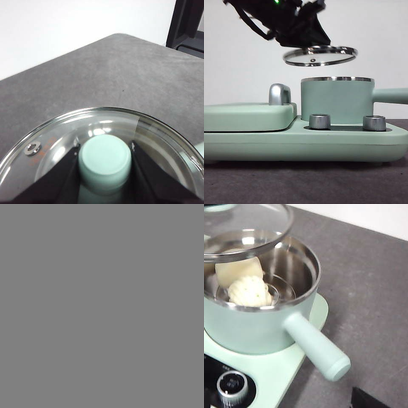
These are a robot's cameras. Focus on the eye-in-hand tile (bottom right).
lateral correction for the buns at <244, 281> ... left
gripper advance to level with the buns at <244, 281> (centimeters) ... 21
